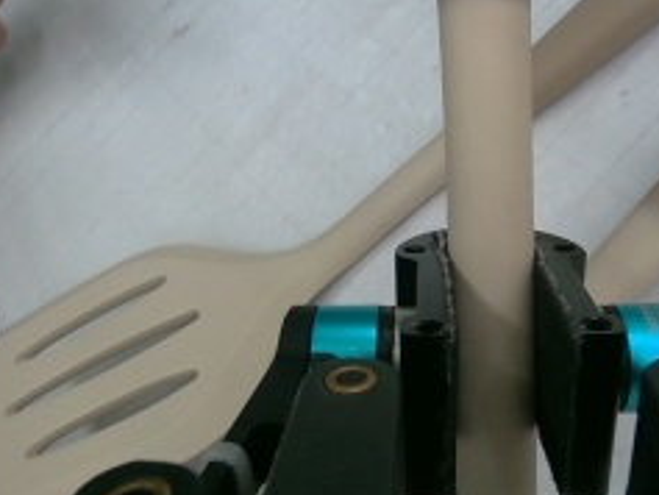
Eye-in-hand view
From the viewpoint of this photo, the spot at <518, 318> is nine centimetres away.
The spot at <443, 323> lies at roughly eight centimetres from the camera.
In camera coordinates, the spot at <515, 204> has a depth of nine centimetres.
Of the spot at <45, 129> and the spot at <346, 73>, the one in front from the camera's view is the spot at <346, 73>.
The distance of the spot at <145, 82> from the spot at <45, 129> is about seven centimetres.
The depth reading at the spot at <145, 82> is thirty centimetres.
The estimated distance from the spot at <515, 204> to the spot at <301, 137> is fifteen centimetres.
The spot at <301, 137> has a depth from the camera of twenty-three centimetres.
